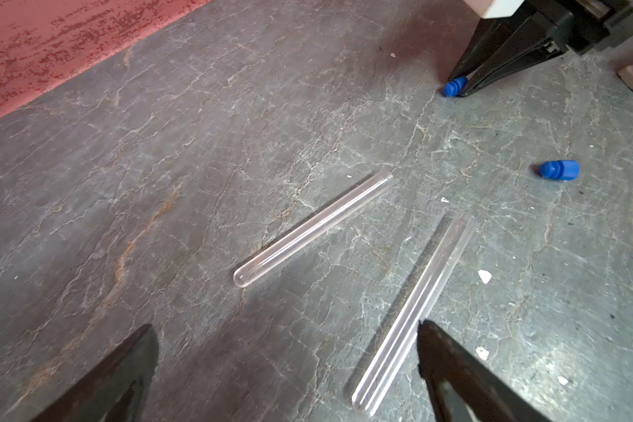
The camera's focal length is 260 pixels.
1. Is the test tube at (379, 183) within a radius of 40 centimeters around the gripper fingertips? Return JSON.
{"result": true}
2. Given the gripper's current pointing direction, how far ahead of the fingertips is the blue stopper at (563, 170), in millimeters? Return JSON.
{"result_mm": 135}
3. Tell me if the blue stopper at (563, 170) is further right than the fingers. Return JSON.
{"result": true}
